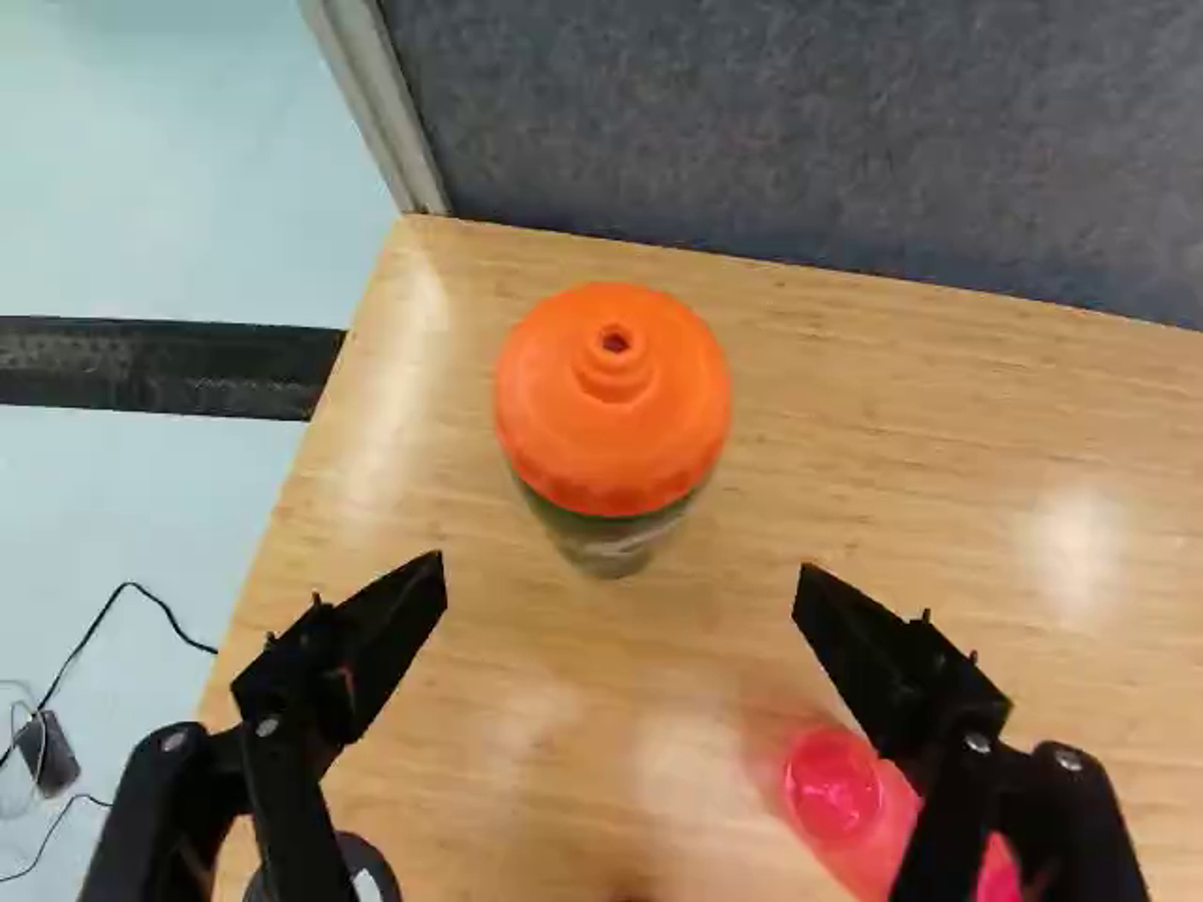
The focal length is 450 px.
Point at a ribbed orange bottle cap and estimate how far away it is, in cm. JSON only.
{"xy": [611, 389], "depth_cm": 11.2}
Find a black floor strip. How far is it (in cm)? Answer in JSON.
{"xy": [102, 365], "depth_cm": 116.6}
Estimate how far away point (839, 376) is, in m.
0.361
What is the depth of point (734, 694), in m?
0.284
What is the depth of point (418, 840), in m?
0.256
